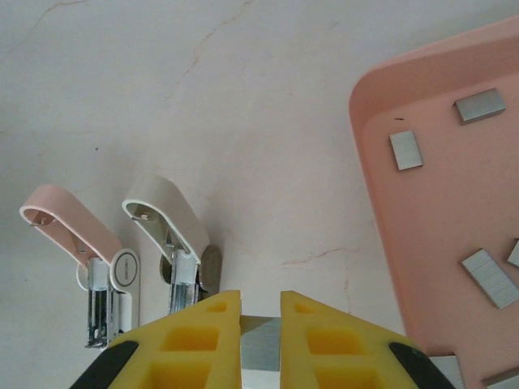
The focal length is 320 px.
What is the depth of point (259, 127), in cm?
20.0
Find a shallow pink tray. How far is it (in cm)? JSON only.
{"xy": [443, 210], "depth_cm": 16.4}
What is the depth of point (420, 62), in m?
0.15
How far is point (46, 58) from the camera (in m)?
0.26
